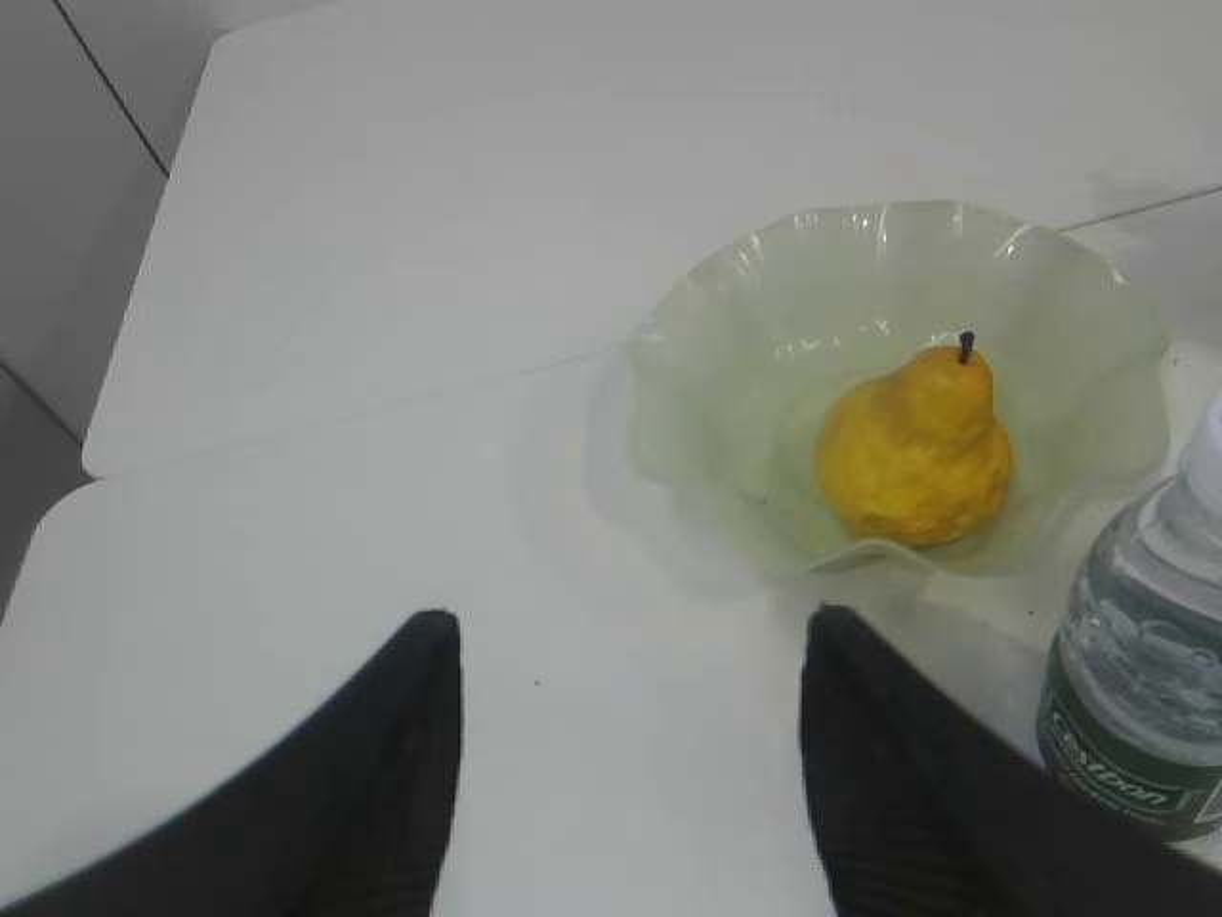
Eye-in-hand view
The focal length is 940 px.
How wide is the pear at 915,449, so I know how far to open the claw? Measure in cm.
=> 7.0 cm.
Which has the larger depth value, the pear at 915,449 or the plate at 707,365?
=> The plate.
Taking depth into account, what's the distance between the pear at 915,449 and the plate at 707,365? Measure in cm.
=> 12.7 cm.
